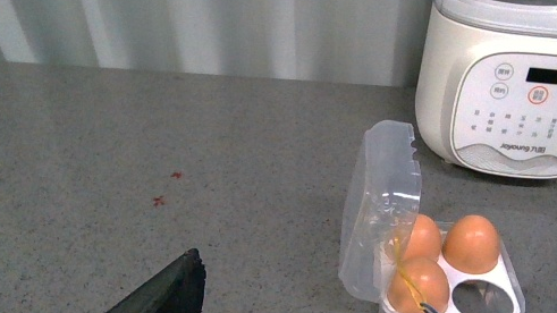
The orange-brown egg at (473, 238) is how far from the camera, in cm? 32.8 cm
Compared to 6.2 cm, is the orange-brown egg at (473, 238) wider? No
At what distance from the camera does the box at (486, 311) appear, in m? 0.311 m
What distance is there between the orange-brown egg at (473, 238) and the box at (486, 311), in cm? 5.1 cm
